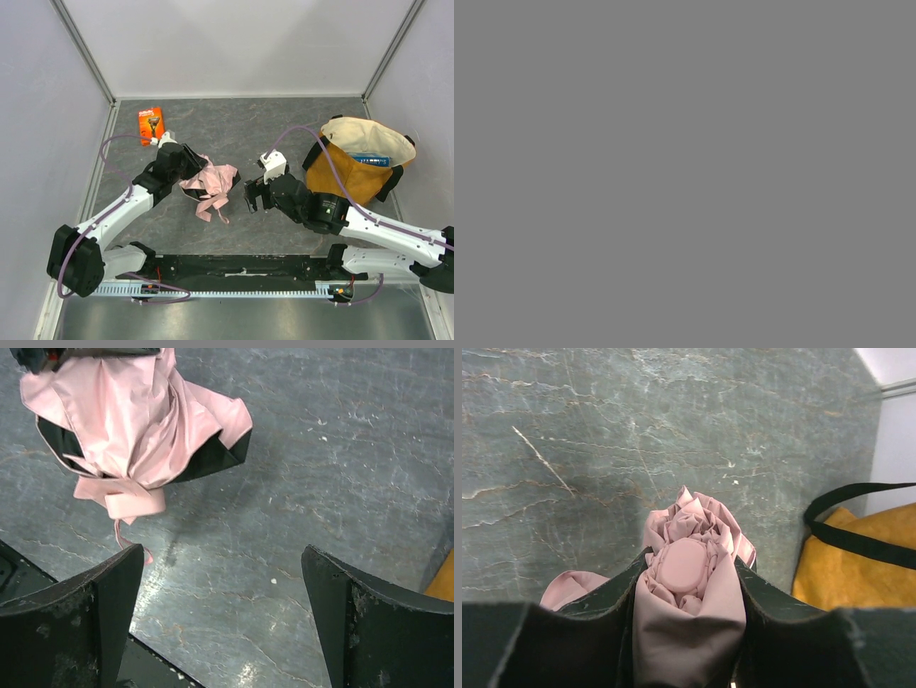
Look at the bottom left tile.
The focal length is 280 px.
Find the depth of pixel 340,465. ~36.8 cm
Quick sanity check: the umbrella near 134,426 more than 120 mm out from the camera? yes
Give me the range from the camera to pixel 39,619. ~6.6 cm
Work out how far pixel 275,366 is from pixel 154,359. ~23.5 cm
